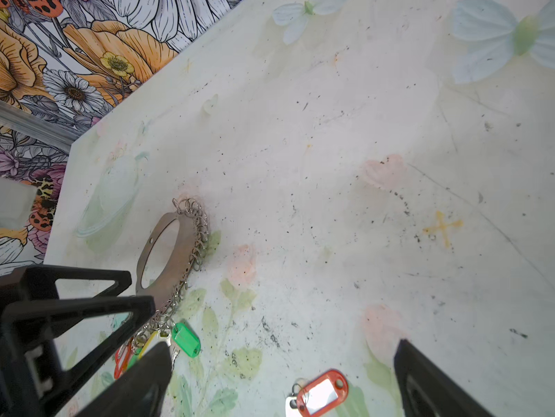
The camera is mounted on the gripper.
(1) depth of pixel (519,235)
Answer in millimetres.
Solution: 154mm or so.
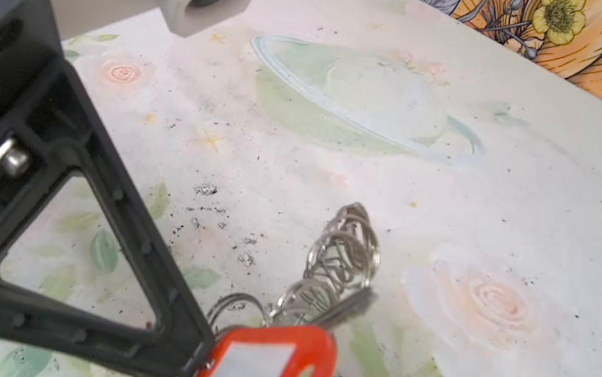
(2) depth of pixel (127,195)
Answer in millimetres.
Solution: 102mm or so.
